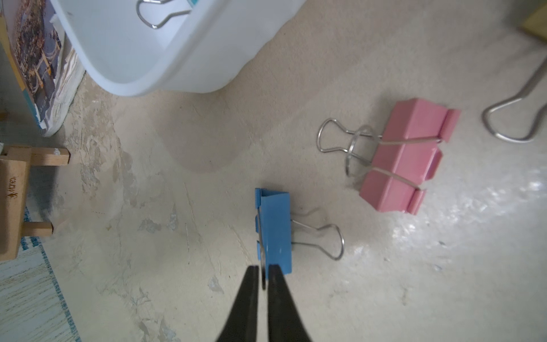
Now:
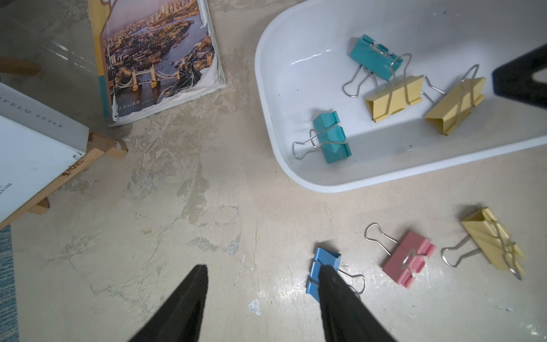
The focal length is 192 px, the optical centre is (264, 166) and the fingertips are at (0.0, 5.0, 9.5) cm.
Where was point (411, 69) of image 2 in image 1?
out of view
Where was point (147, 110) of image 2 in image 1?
[56, 102]
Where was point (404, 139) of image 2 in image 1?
out of view
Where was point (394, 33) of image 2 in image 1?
out of view
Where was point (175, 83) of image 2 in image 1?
[59, 56]
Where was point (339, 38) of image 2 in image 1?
out of view
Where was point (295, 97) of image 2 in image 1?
out of view
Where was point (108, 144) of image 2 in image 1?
[35, 153]
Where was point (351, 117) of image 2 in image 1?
out of view
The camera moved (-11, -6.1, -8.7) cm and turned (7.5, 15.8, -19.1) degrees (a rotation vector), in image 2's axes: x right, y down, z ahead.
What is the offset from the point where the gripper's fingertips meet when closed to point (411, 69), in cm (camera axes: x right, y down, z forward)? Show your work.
Same point in image 1: out of view, so can't triangulate
Depth by eye ≈ 20.5 cm
Right of the camera ≈ 15.8 cm
Down from the camera ≈ -9.7 cm
Offset = (right, down, depth) - fingertips = (15.8, -9.7, 20.5) - (0.0, 5.0, 9.5) = (15.8, -14.7, 11.0) cm
Between the fingers? no
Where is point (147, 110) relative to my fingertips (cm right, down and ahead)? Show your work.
Same point in image 1: (56, 102)
Lens distortion: small
Without the rotation = (56, 102) rotated by (-7.5, -15.8, 19.1) degrees = (-37, 12)
Parallax in x = -37 - 147 = -184 px
Pixels from centre = -37 - 264 = -301 px
Depth = (focal length · move right - pixels from centre · move ahead) / parallax = (192 · (-11) - (-301) · (-8.7)) / (-184) = (-2112 - 2618.7) / (-184) = -4730.7 / (-184) = 25.7 cm
Right of the camera ≈ -15.7 cm
Down from the camera ≈ -7.0 cm
Offset = (right, down, depth) - fingertips = (-15.7, -7.0, 25.7) - (0.0, 5.0, 9.5) = (-15.7, -12.0, 16.2) cm
Between the fingers? no
